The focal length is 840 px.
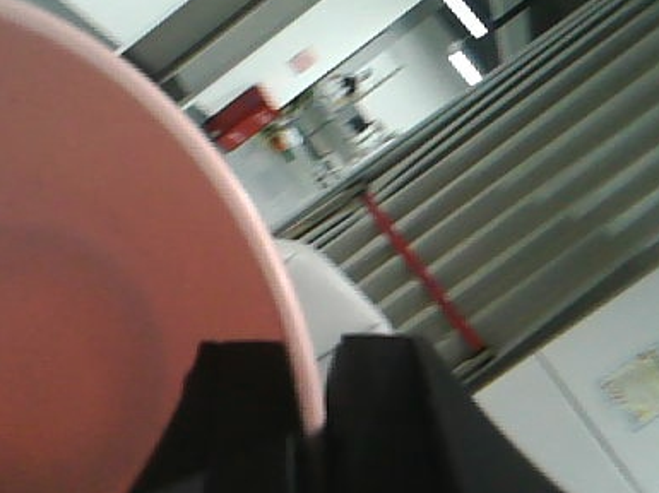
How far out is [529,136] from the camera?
11.362 ft

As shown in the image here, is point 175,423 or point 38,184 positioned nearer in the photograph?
point 175,423

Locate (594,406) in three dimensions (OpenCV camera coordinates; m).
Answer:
(0.844, 0.505, 2.769)

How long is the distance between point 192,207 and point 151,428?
54 mm

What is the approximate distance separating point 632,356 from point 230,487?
287.1cm

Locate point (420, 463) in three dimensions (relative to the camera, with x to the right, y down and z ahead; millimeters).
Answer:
(11, 26, 103)

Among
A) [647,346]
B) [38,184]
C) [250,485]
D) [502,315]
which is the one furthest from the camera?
[502,315]

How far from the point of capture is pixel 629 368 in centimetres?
277.0

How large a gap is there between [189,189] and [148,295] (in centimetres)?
3.5

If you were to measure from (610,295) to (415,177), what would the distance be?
39.15 inches

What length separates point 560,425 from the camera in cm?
278.4

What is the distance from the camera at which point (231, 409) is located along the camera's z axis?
0.356 ft

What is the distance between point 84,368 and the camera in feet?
0.61

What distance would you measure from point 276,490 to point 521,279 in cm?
340.7

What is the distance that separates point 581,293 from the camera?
3358 mm

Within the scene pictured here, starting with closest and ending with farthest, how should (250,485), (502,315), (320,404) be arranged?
(250,485)
(320,404)
(502,315)

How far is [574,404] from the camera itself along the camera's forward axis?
278.4cm

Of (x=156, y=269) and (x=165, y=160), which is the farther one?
(x=156, y=269)

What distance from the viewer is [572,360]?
2.81 metres

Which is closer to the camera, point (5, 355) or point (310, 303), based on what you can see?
point (5, 355)

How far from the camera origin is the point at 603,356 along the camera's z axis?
2.79 metres

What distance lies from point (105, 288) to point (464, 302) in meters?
3.32

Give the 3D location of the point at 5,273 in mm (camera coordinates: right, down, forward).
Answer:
(-71, 6, 184)
